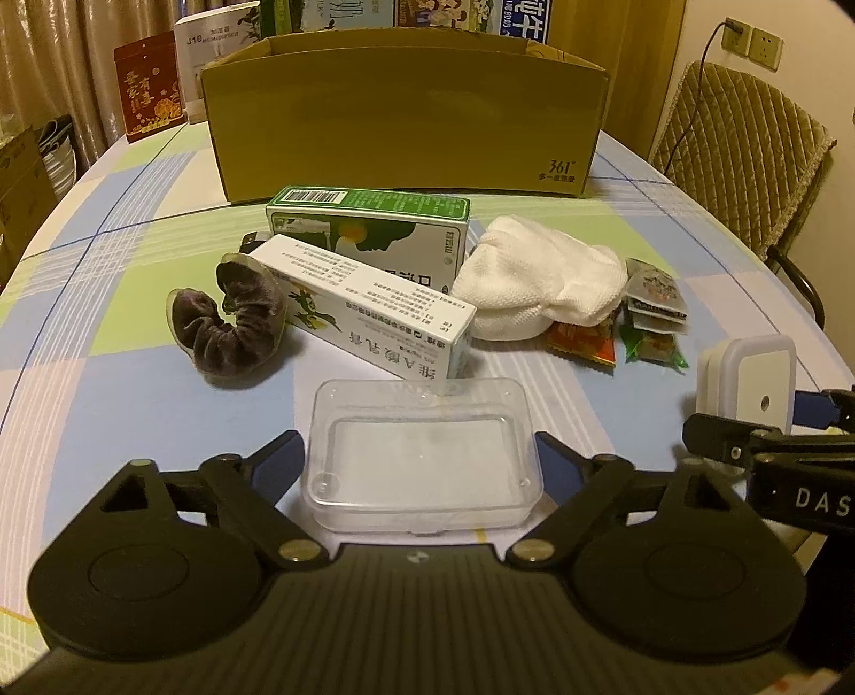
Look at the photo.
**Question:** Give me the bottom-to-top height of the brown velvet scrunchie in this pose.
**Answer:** Its top is 4.8 centimeters up.

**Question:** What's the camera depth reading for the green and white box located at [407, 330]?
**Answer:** 17.5 centimeters from the camera.

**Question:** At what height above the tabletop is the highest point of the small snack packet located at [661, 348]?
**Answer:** It reaches 1.7 centimeters.

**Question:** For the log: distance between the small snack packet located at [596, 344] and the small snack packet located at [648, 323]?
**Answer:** I'd say 3.5 centimeters.

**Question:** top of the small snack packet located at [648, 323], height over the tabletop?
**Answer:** It reaches 2.7 centimeters.

